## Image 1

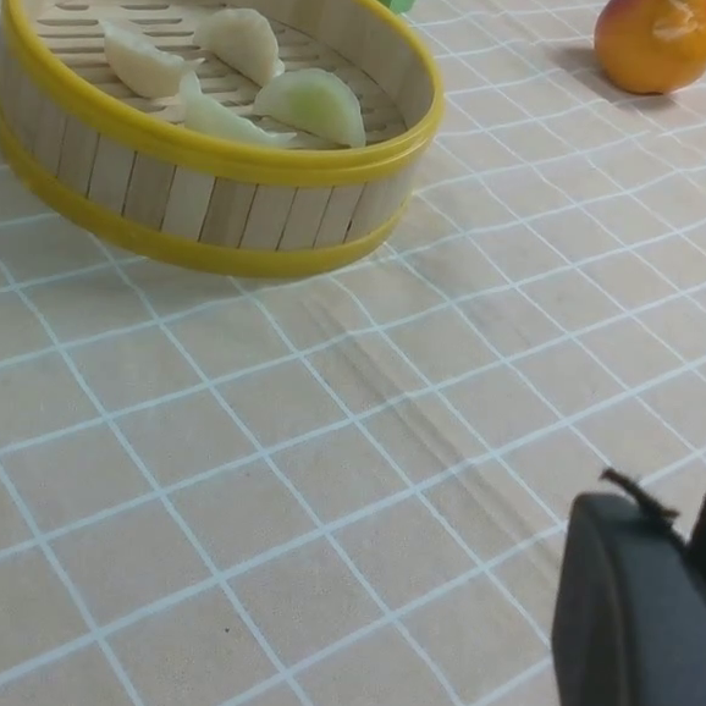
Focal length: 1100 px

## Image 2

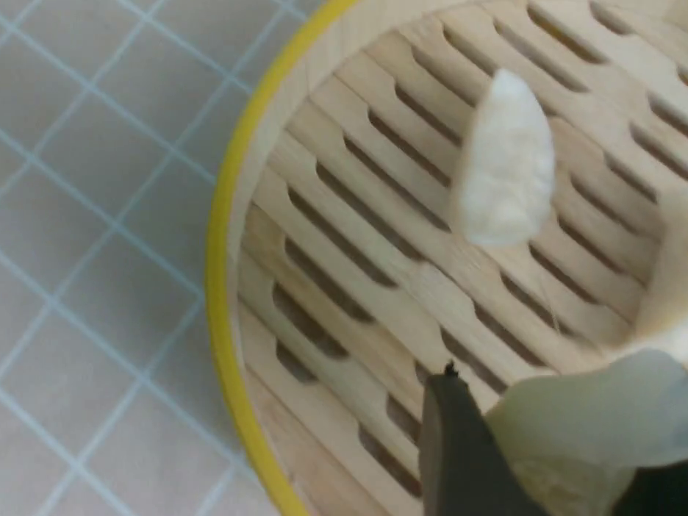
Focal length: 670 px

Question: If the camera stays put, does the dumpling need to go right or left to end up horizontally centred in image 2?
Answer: left

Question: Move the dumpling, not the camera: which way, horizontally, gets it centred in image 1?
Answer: right

